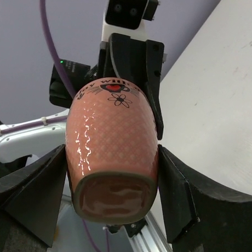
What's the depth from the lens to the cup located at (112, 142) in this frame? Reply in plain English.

The distance between the camera and the cup located at (112, 142) comes out to 0.121 m.

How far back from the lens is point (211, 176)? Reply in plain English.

In camera coordinates, point (211, 176) has a depth of 0.505 m.

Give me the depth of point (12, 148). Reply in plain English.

Relative to the camera, point (12, 148) sits at a depth of 0.396 m.

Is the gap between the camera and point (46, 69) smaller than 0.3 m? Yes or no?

No.

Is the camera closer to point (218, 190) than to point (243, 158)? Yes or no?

Yes.

